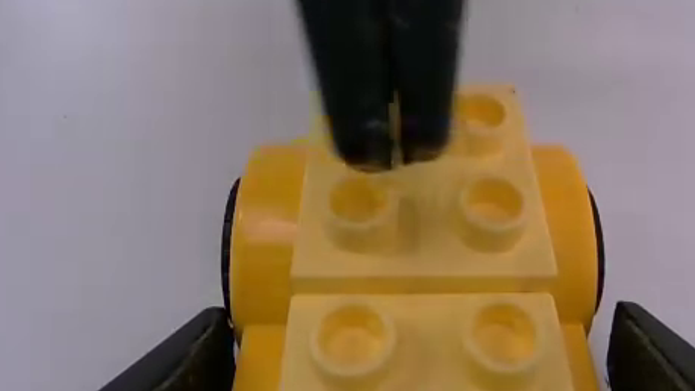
**Question:** To center the gripper's aim on the yellow block located at (426, 269), which vertical direction in the camera picture?
[a] down [b] up
**Answer:** b

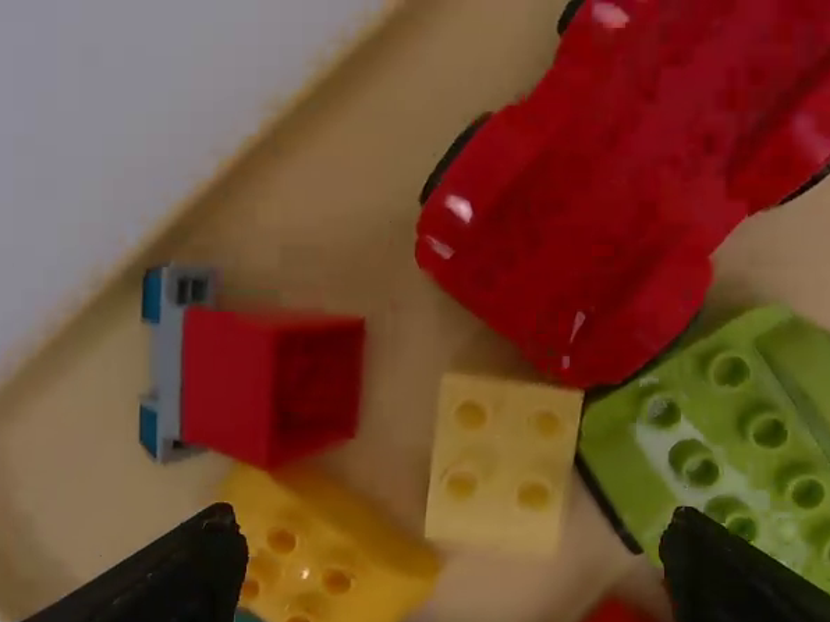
**Question:** To center the gripper's aim on the orange-yellow brick located at (329, 562), which vertical direction in the camera picture?
[a] up [b] down
**Answer:** b

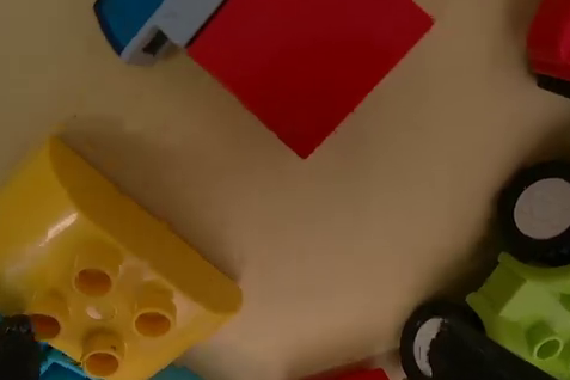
**Question:** To center the gripper's aim on the red block located at (311, 34), which vertical direction in the camera picture?
[a] down [b] up
**Answer:** b

